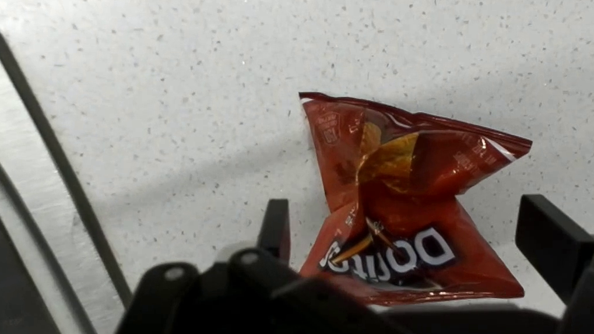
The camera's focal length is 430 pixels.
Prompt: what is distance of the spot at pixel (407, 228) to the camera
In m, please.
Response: Roughly 0.224 m.

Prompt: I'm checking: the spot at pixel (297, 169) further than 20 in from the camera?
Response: No.

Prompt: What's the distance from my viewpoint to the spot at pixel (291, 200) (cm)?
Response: Roughly 28.3 cm.

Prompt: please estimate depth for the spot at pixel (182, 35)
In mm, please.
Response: Roughly 254 mm.

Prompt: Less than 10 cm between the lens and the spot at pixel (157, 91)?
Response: No.

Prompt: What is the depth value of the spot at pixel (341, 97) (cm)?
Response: Roughly 27.3 cm.

